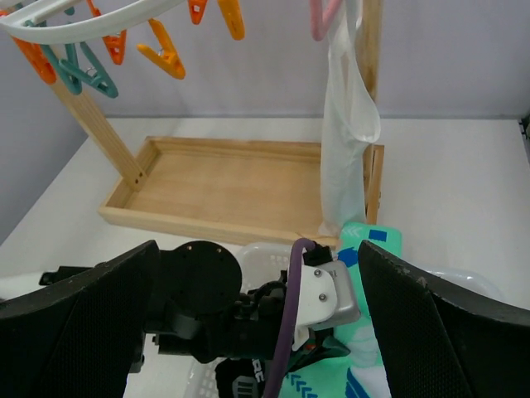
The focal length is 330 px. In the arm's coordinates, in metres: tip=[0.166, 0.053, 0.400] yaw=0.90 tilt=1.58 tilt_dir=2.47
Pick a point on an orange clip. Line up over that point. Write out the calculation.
Orange clip: at (168, 61)
Where the gripper would land: (296, 340)
Offset right in the picture ≈ -0.091 m
Offset up in the picture ≈ 0.226 m
Picture right, in the arm's axes = (cos(yaw), sin(yaw)) = (cos(0.90), sin(0.90)) = (0.622, 0.783)
Picture up, in the arm's axes = (-sin(yaw), cos(yaw)) = (-0.783, 0.622)
Move = offset right * picture right + offset up * picture up = -0.091 * (0.622, 0.783) + 0.226 * (-0.783, 0.622) = (-0.234, 0.069) m
Target = tip + move = (0.166, 0.053) + (-0.234, 0.069) = (-0.068, 0.122) m
Length of the move = sqrt((-0.234)^2 + 0.069^2) = 0.244 m
Lined up before the move (within 0.02 m)? 0.244 >= 0.02, so no
